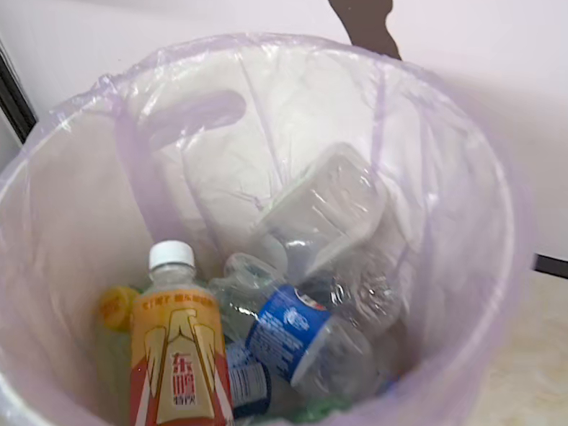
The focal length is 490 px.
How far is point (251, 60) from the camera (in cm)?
32.6
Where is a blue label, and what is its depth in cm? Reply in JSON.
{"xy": [290, 324], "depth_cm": 33.3}
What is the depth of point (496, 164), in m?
0.229
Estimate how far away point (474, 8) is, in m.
0.437
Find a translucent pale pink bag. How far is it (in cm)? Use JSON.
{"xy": [164, 156], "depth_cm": 35.8}
